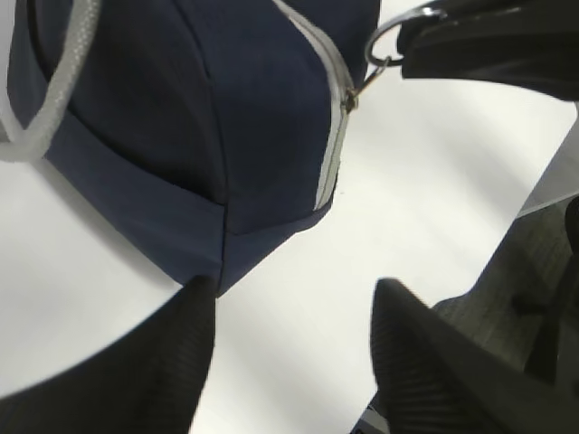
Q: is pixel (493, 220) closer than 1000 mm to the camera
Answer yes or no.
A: yes
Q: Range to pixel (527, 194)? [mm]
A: 525 mm
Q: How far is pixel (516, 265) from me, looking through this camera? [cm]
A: 132.0 cm
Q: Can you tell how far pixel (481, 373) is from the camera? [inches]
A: 2.9 in
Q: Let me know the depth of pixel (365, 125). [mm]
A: 479 mm
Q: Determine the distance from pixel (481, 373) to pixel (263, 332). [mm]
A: 310 mm
